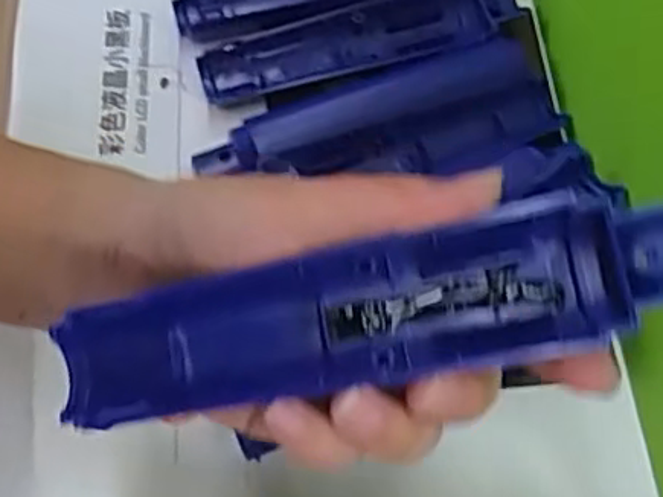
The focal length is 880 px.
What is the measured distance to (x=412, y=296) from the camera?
243mm

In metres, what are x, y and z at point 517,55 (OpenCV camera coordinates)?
(0.092, -0.096, 0.433)

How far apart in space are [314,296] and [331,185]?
0.030 metres

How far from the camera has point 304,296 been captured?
23.7 cm

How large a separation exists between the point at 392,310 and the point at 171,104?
0.807ft

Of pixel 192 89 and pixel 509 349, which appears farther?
pixel 192 89

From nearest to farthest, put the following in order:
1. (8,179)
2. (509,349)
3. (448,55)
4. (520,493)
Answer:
1. (509,349)
2. (8,179)
3. (520,493)
4. (448,55)

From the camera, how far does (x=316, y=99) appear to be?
0.429 metres

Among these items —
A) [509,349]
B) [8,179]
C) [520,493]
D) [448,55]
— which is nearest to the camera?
[509,349]

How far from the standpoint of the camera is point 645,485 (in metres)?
0.348

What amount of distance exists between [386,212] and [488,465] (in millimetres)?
162

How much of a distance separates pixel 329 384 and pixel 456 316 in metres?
0.040

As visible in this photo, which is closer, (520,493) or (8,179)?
(8,179)

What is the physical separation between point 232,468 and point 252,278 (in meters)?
0.148

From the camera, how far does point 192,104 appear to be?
446 millimetres

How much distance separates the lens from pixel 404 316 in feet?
0.803

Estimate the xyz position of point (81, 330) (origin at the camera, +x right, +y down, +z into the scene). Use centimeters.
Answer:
(-6.7, 2.2, 23.6)

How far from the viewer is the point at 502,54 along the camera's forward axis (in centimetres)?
43.2

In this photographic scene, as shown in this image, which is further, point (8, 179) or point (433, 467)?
point (433, 467)

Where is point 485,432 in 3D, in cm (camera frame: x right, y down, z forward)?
(6.2, 7.4, 35.3)

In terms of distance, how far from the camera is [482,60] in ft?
1.417

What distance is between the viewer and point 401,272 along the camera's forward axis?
0.239 metres
